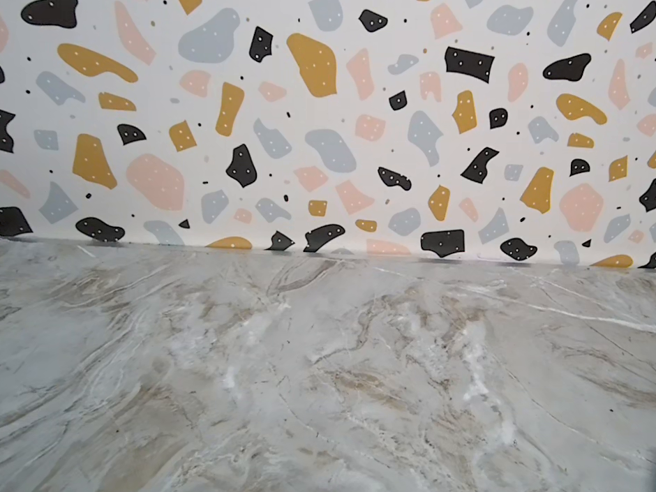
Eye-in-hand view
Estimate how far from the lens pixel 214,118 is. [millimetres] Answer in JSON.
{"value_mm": 517}
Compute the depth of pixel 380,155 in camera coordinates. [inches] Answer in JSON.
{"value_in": 21.0}
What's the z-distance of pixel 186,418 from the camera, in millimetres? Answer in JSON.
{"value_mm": 342}
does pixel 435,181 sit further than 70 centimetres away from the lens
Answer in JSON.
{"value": false}
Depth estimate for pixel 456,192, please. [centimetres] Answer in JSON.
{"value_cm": 55.1}
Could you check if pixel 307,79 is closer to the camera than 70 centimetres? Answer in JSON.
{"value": true}
